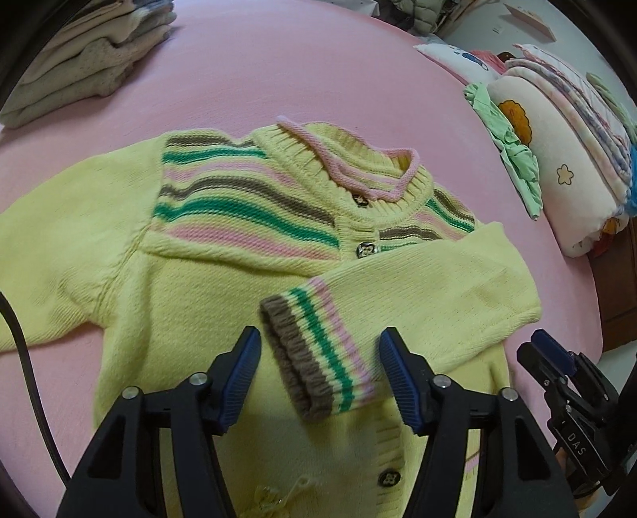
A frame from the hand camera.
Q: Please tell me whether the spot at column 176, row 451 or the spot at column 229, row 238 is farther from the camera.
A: spot at column 229, row 238
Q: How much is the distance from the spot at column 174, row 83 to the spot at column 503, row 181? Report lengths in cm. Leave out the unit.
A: 56.9
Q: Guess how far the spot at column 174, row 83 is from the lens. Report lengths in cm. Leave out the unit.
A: 16.6
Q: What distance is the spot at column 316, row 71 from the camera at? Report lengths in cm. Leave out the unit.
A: 25.6
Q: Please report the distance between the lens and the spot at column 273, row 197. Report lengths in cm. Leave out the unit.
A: 13.5
